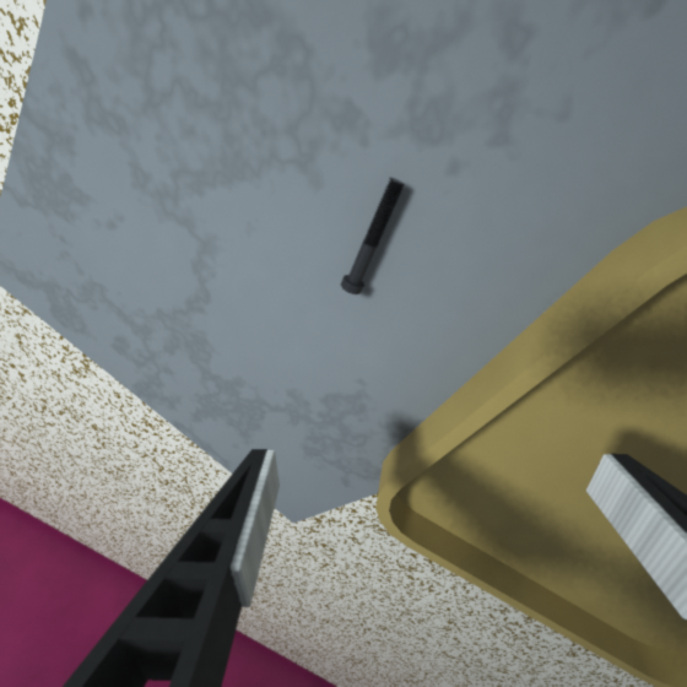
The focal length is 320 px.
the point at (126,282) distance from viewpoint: 0.16 meters
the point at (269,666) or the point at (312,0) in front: the point at (312,0)
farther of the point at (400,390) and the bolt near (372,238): the point at (400,390)
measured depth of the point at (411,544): 0.18 meters
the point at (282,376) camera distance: 0.17 meters
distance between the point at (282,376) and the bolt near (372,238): 0.09 meters
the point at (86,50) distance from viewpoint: 0.11 meters
